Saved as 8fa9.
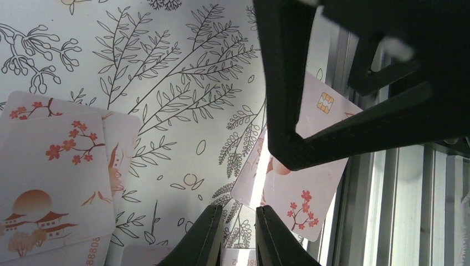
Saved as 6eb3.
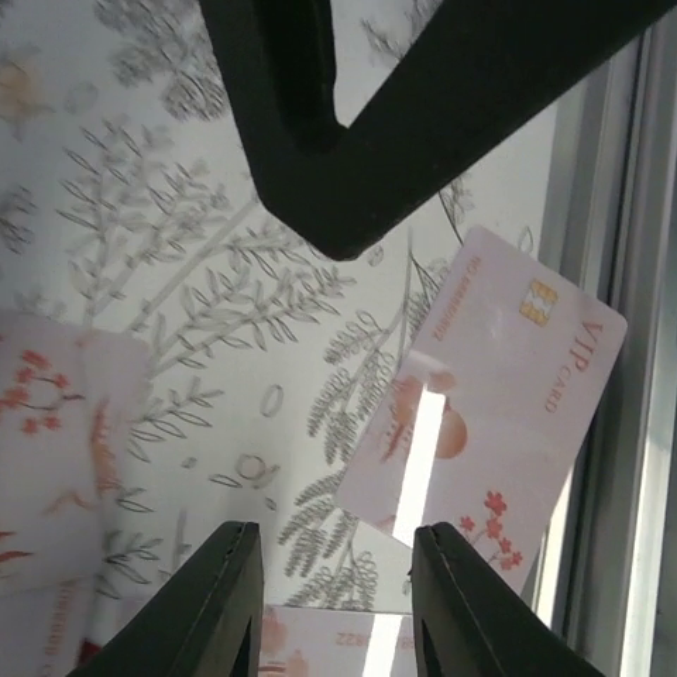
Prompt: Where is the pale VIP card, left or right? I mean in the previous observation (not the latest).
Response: Left

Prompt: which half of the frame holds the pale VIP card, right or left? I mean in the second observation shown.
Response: Right

